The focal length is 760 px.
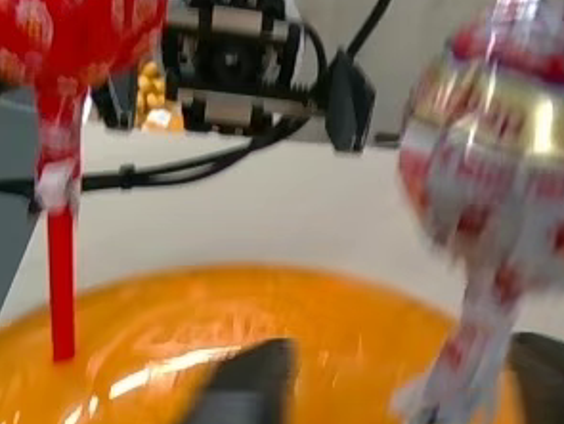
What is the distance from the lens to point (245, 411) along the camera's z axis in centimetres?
7.3

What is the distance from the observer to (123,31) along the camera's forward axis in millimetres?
205

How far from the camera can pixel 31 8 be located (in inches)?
7.61

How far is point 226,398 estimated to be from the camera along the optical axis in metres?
0.07

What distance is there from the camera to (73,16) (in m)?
0.20
